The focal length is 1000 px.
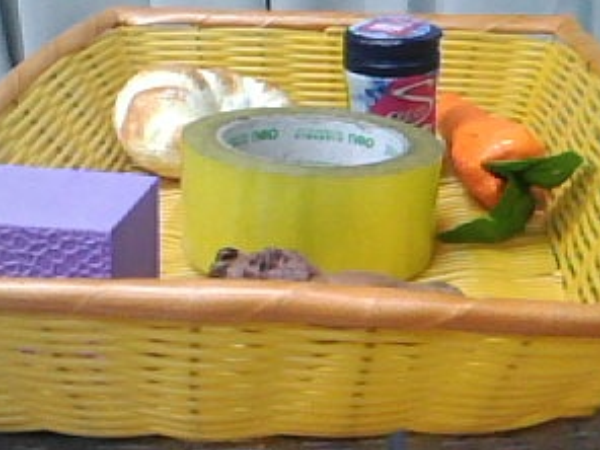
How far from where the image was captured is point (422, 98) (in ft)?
1.607

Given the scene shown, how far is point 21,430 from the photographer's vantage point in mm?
318

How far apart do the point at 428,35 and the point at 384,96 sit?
3.6 centimetres

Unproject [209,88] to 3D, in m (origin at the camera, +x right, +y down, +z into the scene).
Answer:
(-0.047, -0.072, 0.534)

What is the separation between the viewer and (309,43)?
0.599 m

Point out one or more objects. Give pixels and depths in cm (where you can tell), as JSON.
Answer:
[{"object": "yellow basket", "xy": [327, 359], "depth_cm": 26.2}, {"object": "yellow-green tape roll", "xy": [309, 189], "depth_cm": 37.7}, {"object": "dark jar", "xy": [390, 67], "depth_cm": 47.9}, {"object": "orange carrot toy", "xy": [497, 153], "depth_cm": 46.0}, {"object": "purple sponge block", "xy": [31, 217], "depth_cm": 29.3}, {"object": "bread roll", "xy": [187, 106]}]

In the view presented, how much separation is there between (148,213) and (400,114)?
19.7cm

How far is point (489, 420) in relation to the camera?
0.289 m

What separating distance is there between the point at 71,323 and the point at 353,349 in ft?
0.235

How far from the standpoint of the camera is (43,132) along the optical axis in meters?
0.493

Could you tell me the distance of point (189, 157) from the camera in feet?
1.317

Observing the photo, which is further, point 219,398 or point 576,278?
point 576,278

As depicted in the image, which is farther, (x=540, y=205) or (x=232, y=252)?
(x=540, y=205)

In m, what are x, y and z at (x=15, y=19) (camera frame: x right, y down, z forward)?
(-0.216, -0.156, 0.789)

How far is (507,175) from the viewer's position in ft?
1.443

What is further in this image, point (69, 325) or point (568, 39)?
point (568, 39)

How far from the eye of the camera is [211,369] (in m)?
0.267
